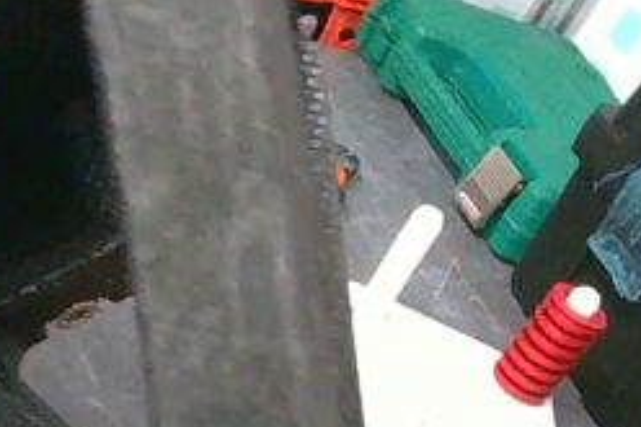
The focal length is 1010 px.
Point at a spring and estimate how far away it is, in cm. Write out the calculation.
Location: (567, 324)
Edge pixels: (513, 397), (592, 291)
Span in the image = √((592 - 513)² + (397 - 291)²) = 132 px
Physical span ≈ 6.1 cm
Distance from the camera = focal length · physical span / span in the image = 1010 · 6.1 / 132 = 46.7 cm
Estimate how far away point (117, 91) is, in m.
0.051
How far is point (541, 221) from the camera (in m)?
0.564
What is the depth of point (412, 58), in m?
0.658
